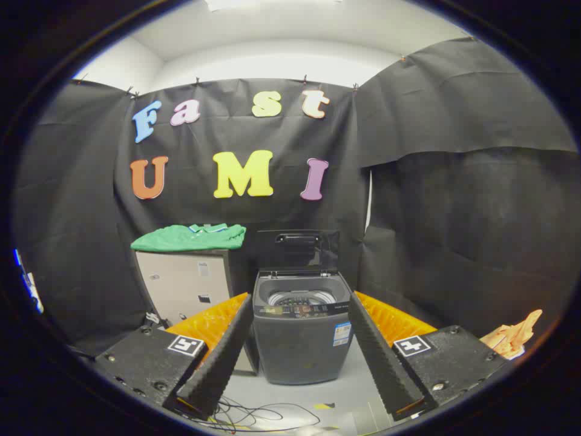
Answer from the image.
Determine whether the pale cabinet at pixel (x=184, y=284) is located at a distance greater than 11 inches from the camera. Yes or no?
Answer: yes
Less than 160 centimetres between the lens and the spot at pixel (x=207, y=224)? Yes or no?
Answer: yes
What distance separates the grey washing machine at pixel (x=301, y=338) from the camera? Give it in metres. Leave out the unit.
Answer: 0.647
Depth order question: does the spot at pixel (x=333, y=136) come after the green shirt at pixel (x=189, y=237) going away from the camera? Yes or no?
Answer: yes
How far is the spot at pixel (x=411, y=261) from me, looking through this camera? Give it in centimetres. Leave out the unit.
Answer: 88.6
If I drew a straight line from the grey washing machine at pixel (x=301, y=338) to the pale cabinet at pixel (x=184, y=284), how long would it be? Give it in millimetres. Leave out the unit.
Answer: 509
